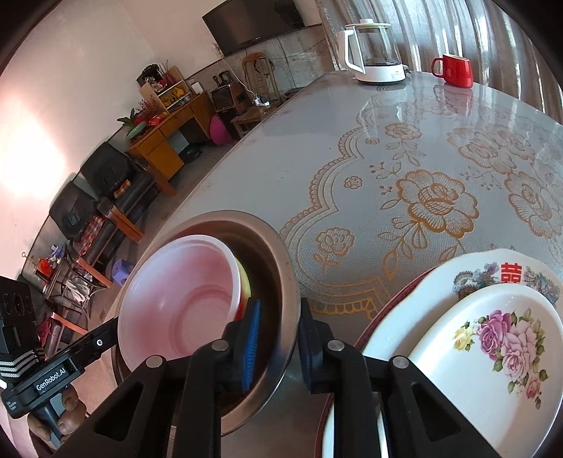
Looking through the camera, pixel x=184, y=367 is about 6.9 cm away.
Looking through the camera, pixel x=220, y=176 is about 32.8 cm away.
Looking through the camera, pixel x=332, y=426 is about 7.3 cm away.
Looking through the camera, pixel x=203, y=180 is about 34.3 cm away.
Looking through the camera, pixel x=156, y=157 is about 203.0 cm away.
Looking through the camera, pixel x=214, y=142 is about 245.1 cm away.
